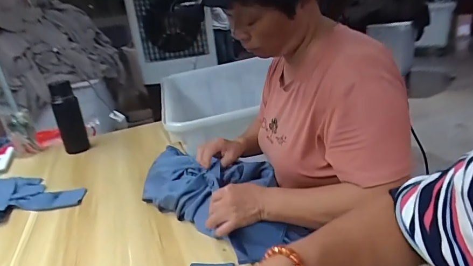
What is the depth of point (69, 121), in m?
1.17
